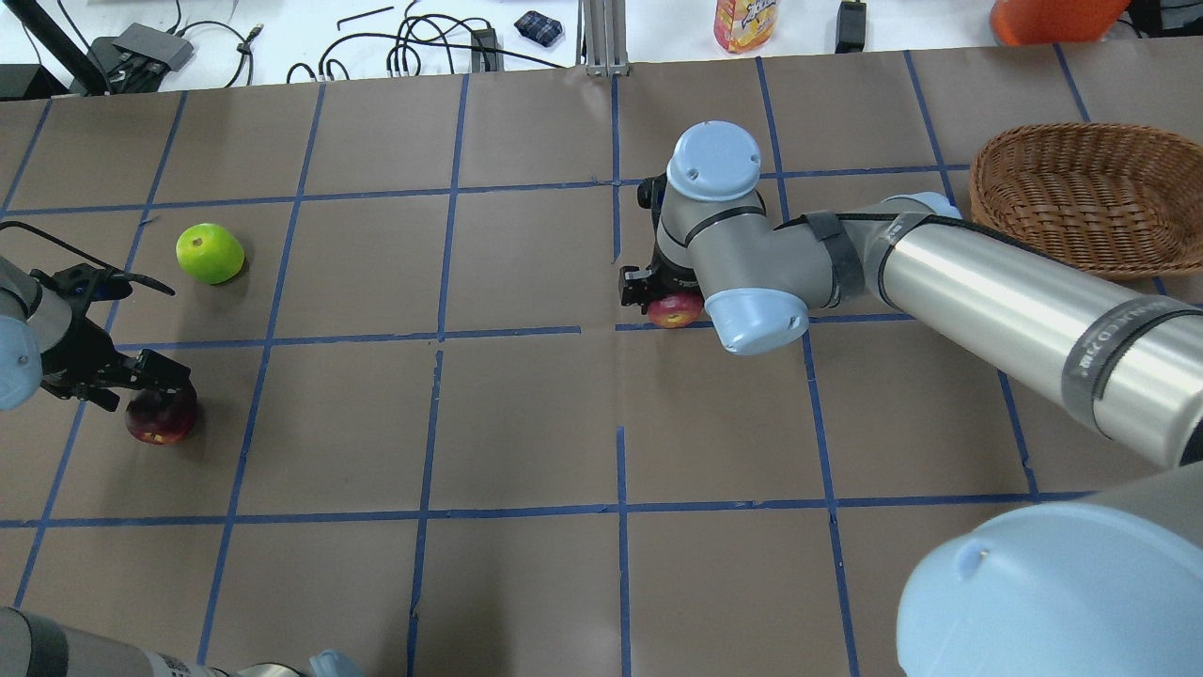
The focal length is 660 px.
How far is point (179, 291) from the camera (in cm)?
94.9
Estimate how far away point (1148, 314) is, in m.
0.329
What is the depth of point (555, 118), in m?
1.041
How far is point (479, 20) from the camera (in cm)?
123.8
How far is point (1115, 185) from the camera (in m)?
0.913
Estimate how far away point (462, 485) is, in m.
0.804
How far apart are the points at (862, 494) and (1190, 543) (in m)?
0.618
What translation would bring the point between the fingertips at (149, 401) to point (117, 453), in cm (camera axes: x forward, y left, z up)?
2.7, 6.0, -7.0
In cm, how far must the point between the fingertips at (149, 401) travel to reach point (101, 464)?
11.5
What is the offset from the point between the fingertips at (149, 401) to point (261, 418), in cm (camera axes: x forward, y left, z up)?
3.8, -12.1, -2.6
